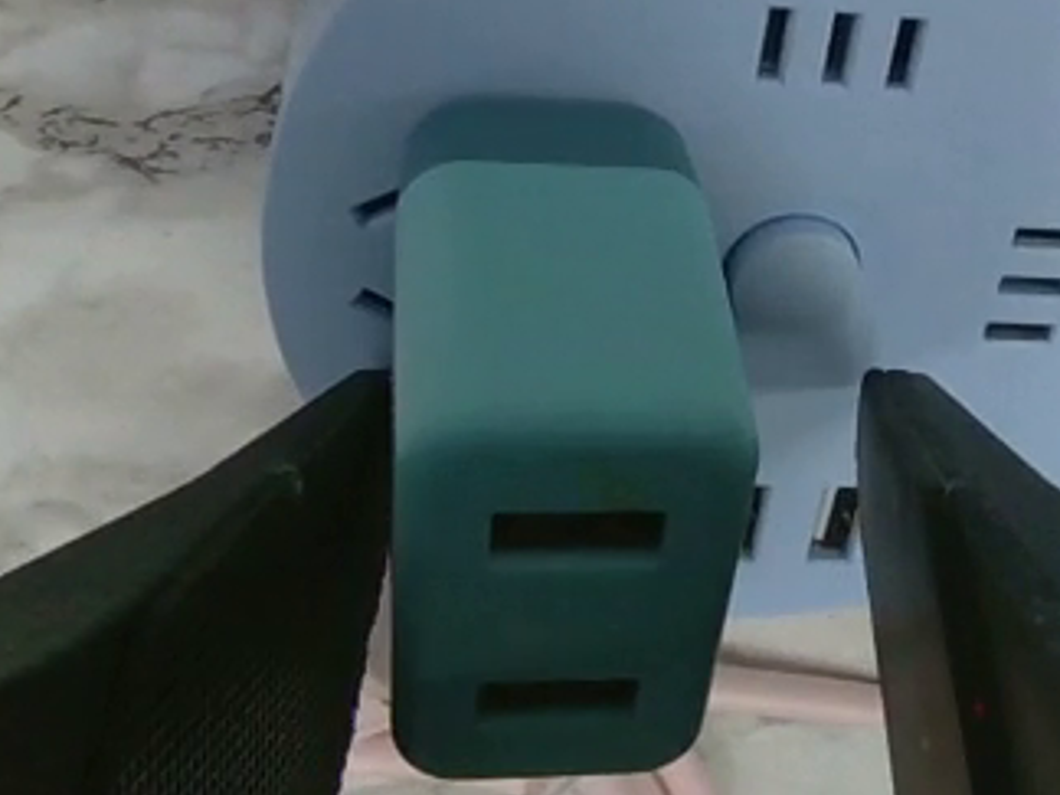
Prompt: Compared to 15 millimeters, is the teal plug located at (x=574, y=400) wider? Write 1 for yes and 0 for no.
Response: 1

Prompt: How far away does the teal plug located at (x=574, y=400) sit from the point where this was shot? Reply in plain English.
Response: Somewhere near 101 millimeters.

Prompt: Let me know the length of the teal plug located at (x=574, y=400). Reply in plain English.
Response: Roughly 58 millimeters at its longest.

